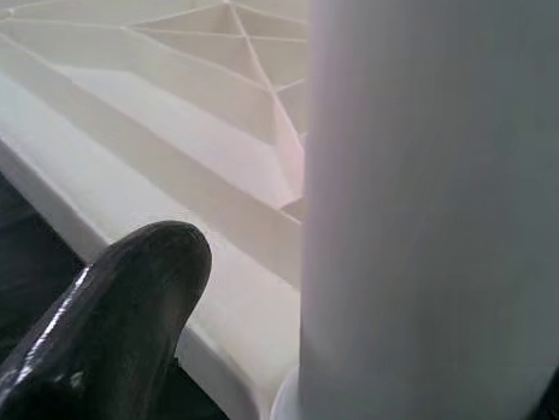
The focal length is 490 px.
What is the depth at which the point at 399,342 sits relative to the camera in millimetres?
57

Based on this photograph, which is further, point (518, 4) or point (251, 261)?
point (251, 261)

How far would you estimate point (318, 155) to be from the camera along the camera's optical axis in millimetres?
57

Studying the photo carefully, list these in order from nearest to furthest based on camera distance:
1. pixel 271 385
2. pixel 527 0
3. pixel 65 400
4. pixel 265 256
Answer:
pixel 527 0 → pixel 65 400 → pixel 271 385 → pixel 265 256

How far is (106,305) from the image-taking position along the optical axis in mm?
67

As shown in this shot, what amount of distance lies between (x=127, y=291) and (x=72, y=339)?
0.011 meters

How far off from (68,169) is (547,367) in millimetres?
162

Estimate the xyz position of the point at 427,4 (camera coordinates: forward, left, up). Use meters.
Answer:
(0.041, -0.013, 0.018)

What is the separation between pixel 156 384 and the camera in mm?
73

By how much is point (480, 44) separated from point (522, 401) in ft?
0.156

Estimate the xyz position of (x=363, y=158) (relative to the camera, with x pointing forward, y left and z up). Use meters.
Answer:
(0.051, -0.009, 0.005)

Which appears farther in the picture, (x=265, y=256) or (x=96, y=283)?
(x=265, y=256)

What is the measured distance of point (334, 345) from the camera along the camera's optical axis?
0.064m

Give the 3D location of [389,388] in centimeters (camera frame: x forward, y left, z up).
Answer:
(6.0, -1.4, -2.2)

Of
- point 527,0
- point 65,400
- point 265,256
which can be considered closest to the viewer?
point 527,0

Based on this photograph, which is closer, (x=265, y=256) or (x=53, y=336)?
(x=53, y=336)

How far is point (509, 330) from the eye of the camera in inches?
2.16

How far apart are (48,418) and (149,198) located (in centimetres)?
10.9

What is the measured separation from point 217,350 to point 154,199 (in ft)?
0.231

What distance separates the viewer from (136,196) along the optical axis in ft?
0.536

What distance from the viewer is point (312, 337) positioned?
2.73 inches

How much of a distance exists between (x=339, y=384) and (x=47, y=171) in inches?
5.69

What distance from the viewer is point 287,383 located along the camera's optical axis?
0.289 feet
